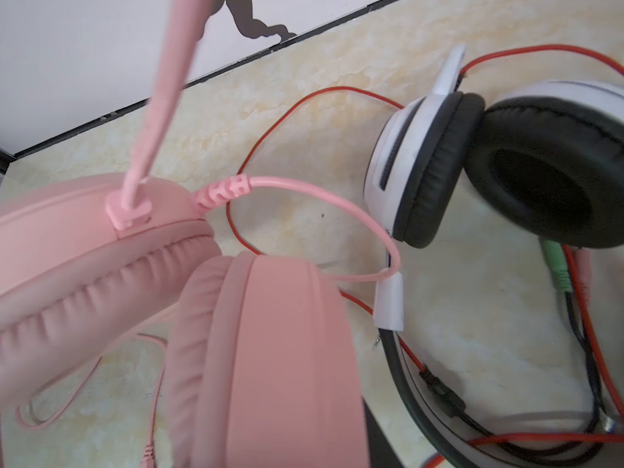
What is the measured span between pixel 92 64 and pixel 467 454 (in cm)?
61.4

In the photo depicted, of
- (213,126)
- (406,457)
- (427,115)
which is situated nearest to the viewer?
(427,115)

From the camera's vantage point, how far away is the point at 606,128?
5.54 inches

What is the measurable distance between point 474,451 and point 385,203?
142 mm

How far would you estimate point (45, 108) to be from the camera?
46.5cm

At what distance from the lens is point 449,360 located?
0.21 metres

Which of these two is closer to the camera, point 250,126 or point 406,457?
point 406,457

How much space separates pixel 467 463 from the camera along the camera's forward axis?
164 millimetres

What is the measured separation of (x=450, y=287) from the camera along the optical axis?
0.23 metres

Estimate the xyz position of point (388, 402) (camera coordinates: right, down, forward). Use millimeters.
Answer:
(53, 111, 215)

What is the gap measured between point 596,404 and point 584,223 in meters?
0.10

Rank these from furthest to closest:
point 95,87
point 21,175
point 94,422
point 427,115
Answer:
point 21,175 > point 95,87 > point 94,422 > point 427,115

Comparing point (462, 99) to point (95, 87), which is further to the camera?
point (95, 87)

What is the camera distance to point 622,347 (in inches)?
7.63

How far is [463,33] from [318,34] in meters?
0.19

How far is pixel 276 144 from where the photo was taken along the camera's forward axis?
1.080 ft

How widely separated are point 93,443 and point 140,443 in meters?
0.06

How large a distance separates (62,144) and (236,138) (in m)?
0.38

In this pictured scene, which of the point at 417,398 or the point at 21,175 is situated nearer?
the point at 417,398

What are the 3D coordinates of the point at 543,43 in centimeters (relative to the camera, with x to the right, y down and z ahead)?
(21.1, -16.5, 27.8)

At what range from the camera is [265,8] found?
0.39 metres

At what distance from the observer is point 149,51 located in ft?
1.34

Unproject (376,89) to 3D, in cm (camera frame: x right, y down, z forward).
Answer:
(6.9, -14.9, 31.5)
